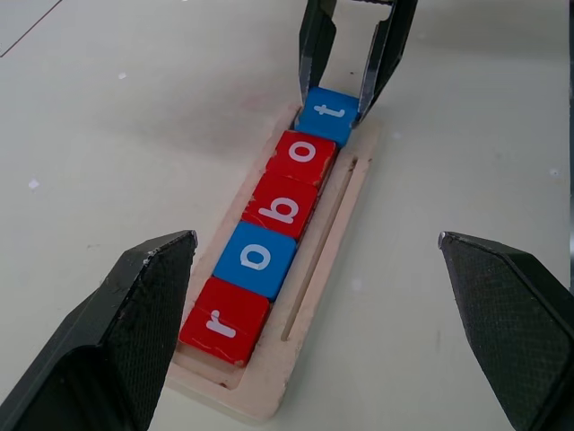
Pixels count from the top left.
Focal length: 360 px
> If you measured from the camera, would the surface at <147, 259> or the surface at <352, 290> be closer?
the surface at <147, 259>
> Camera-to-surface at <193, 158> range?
around 0.212 meters
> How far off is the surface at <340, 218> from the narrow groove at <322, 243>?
around 0.017 meters
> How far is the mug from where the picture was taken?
not in frame
